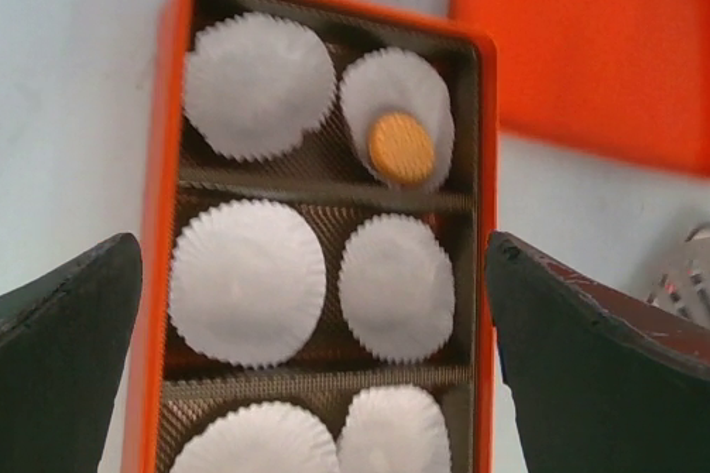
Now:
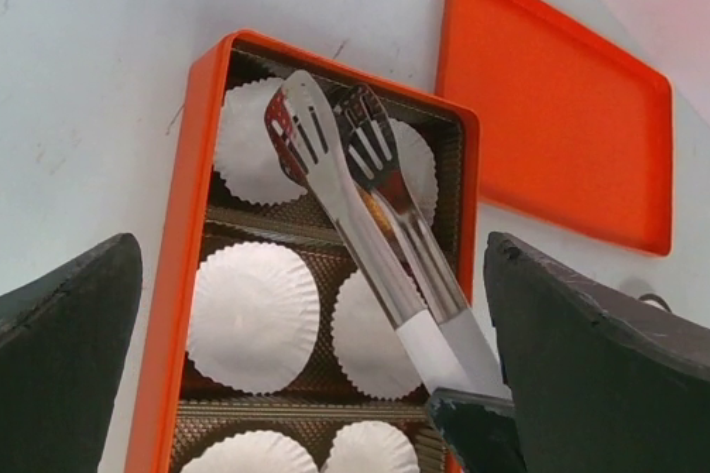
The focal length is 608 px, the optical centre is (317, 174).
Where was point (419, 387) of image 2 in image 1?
[443, 345]
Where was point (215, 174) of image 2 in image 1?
[191, 131]
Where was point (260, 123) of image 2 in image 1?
[241, 68]
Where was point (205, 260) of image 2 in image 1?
[188, 225]
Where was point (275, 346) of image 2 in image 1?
[278, 313]
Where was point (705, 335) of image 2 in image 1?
on the gripper
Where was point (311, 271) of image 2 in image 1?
[313, 228]
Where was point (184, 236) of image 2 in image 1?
[159, 201]
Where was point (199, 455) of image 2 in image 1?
[202, 432]
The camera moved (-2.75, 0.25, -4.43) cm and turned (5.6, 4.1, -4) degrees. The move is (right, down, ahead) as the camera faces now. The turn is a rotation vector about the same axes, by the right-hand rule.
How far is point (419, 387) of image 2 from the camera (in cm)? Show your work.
Same point in image 1: (443, 345)
Lens distortion: small
With the camera's turn undone = (443, 345) rotated by (-5.6, -4.1, 4) degrees = (387, 416)
Parallax in x = 387 − 419 = -32 px
Pixels from centre = 387 − 317 = 70 px
Depth = (focal length × move right − pixels from centre × move ahead) ÷ parallax = (608 × (-2.75) − 70 × (-4.43)) ÷ (-32) = (-1672 − (-310.1)) ÷ (-32) = -1361.9 ÷ (-32) = 42.6 cm
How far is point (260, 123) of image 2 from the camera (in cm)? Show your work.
Same point in image 1: (241, 68)
Lens distortion: small
With the camera's turn undone = (241, 68) rotated by (-5.6, -4.1, 4) degrees = (203, 121)
Parallax in x = 203 − 260 = -57 px
Pixels from centre = 203 − 317 = -114 px
Depth = (focal length × move right − pixels from centre × move ahead) ÷ parallax = (608 × (-2.75) − (-114) × (-4.43)) ÷ (-57) = (-1672 − 505.02) ÷ (-57) = -2177.02 ÷ (-57) = 38.2 cm
